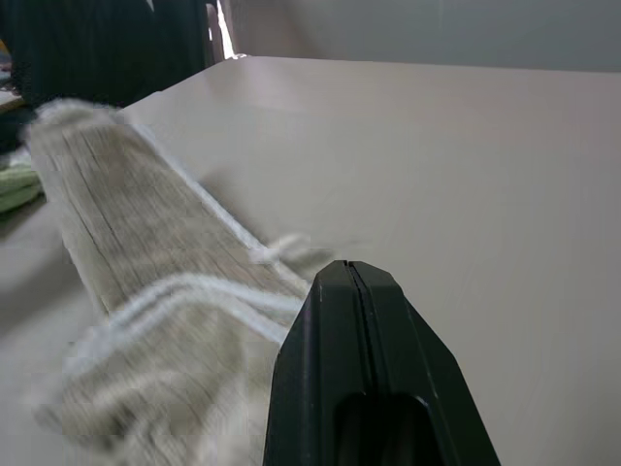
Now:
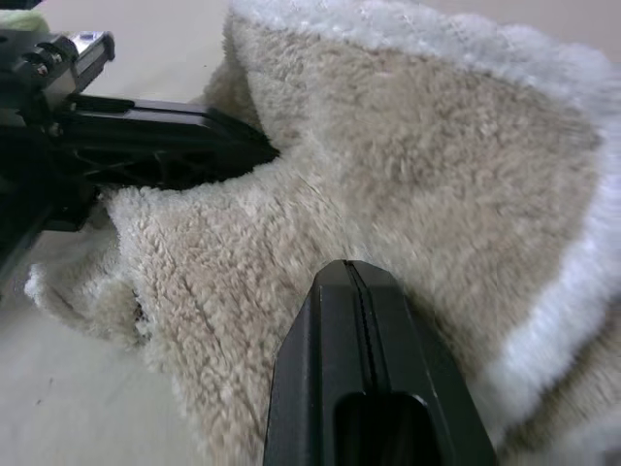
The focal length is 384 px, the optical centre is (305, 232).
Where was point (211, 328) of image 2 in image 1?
[150, 437]
